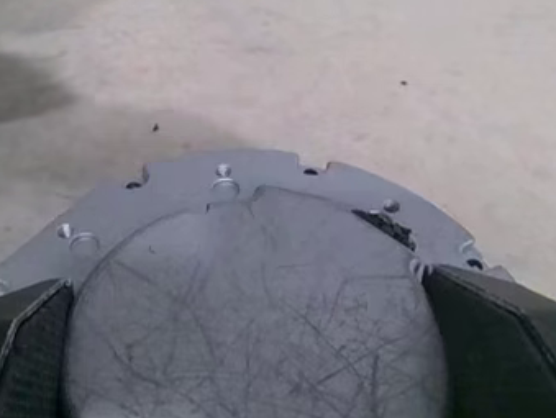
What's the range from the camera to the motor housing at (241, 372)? Estimated at 90 mm.
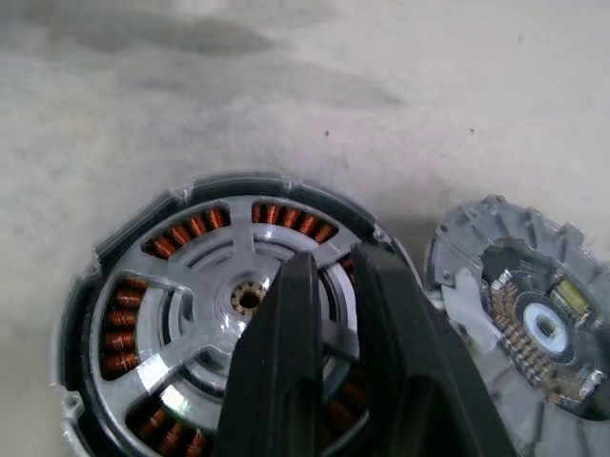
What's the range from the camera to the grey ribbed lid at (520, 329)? Estimated at 106 mm.
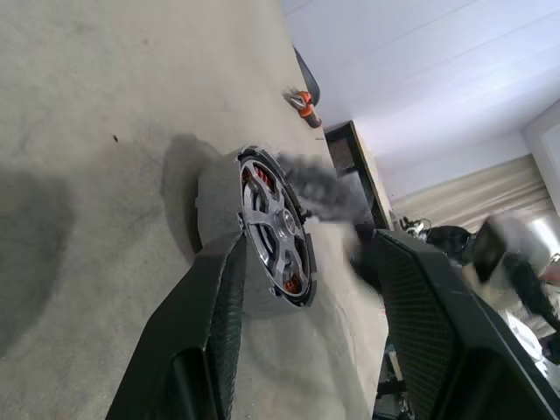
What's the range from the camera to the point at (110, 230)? Estimated at 112 mm.
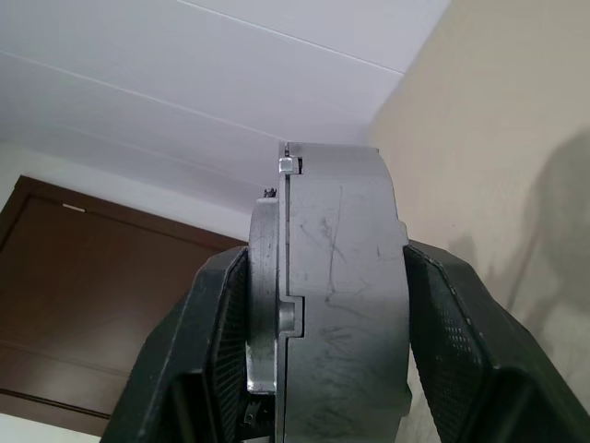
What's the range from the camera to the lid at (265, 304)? Estimated at 86 mm.
